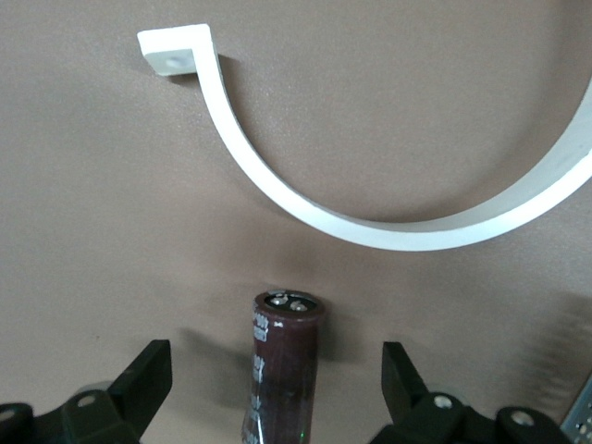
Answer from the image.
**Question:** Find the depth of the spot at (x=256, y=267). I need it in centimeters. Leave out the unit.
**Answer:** 15.8

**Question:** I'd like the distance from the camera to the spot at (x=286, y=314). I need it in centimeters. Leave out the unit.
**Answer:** 13.7

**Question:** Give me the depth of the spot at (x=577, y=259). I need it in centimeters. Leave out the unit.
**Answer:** 15.1

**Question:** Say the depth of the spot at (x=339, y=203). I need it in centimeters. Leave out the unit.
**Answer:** 15.2

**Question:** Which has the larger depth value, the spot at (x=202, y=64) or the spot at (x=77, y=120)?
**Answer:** spot at (x=77, y=120)

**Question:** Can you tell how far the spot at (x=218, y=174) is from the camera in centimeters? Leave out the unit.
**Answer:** 15.3

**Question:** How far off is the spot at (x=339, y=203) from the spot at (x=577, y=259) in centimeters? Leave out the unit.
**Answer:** 10.4

